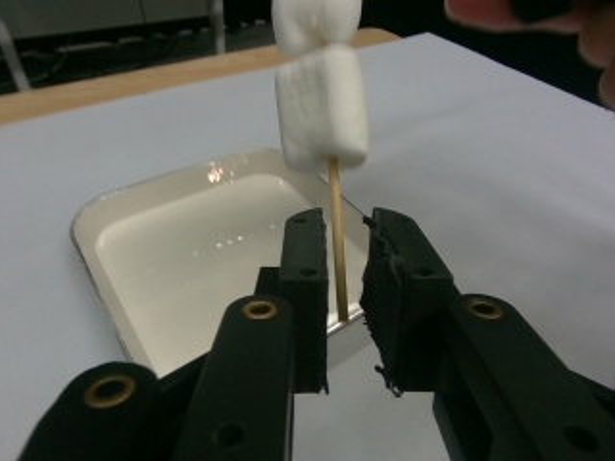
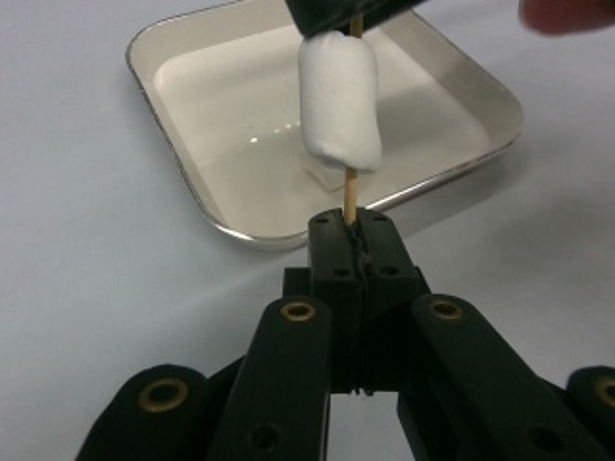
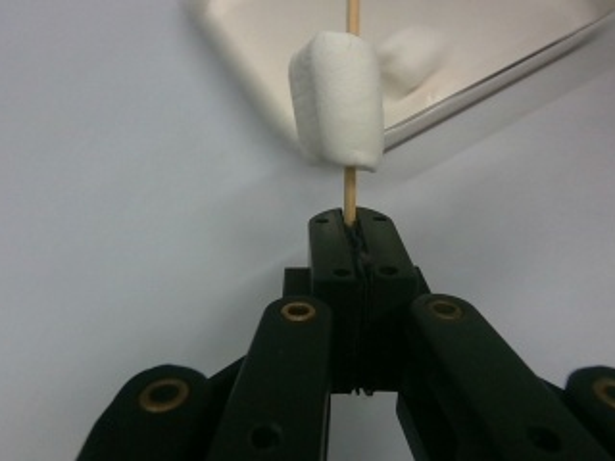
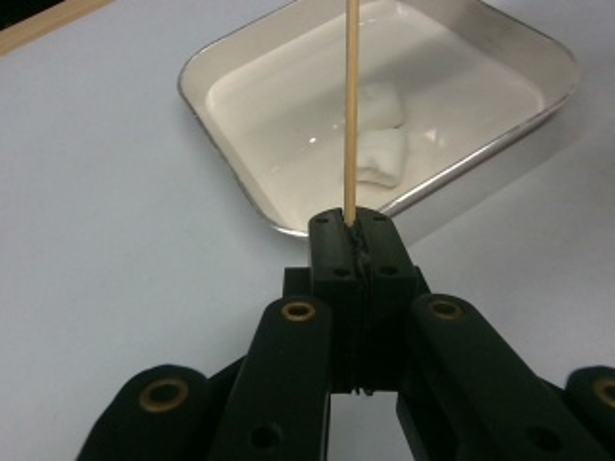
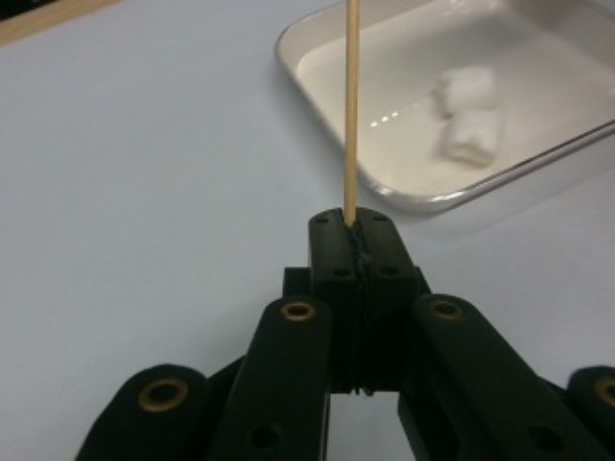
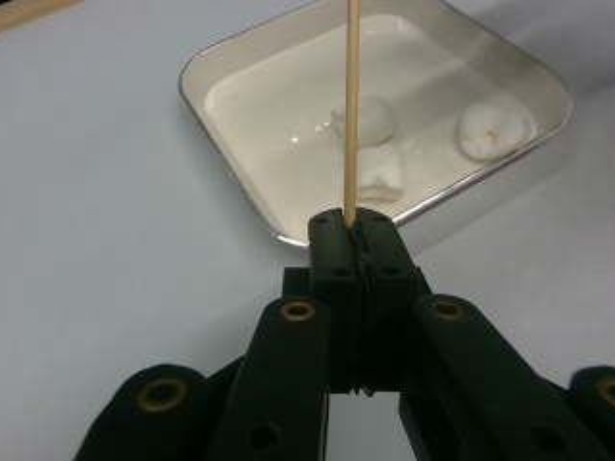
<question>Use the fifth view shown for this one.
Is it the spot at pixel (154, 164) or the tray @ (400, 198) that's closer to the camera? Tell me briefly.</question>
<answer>The closer one is the tray @ (400, 198).</answer>
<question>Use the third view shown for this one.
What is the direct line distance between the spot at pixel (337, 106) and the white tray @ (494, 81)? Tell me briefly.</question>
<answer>I'd say 87 millimeters.</answer>
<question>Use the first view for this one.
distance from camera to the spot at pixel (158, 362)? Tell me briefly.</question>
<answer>Roughly 197 millimeters from the viewpoint.</answer>
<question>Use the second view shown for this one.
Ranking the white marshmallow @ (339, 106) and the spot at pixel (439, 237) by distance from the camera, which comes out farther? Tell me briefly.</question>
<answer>The spot at pixel (439, 237) is more distant.</answer>
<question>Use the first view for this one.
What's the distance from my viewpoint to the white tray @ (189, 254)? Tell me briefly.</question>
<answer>Estimated at 245 millimeters.</answer>
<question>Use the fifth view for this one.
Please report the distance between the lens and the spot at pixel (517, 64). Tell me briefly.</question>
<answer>Somewhere near 217 millimeters.</answer>
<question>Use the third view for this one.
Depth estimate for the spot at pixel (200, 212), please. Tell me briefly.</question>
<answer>It's roughly 158 millimeters from the lens.</answer>
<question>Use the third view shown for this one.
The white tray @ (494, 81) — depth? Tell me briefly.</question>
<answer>Looks like 151 millimeters.</answer>
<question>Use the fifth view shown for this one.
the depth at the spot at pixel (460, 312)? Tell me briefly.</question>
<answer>The depth is 72 millimeters.</answer>
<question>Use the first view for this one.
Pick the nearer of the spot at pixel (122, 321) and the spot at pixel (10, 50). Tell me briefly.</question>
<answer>The spot at pixel (122, 321), it seems.</answer>
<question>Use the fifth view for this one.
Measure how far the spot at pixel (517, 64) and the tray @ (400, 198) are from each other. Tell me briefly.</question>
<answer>~116 millimeters</answer>
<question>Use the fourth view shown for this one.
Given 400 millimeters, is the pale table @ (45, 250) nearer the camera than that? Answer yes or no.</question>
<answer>Yes.</answer>
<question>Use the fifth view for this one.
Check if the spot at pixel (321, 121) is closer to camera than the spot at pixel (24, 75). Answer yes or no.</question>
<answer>Yes.</answer>
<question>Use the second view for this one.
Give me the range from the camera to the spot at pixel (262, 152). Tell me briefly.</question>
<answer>191 millimeters, roughly.</answer>
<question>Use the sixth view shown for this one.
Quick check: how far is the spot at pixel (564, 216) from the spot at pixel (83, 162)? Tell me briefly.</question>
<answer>About 234 millimeters apart.</answer>
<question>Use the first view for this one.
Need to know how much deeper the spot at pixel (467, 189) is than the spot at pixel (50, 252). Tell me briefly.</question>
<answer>About 77 millimeters further away.</answer>
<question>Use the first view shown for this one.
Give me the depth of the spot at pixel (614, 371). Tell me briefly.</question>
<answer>That's 215 millimeters.</answer>
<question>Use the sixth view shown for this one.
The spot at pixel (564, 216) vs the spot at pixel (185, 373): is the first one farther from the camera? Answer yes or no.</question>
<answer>Yes.</answer>
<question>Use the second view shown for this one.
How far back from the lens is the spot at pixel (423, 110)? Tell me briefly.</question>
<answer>210 millimeters from the camera.</answer>
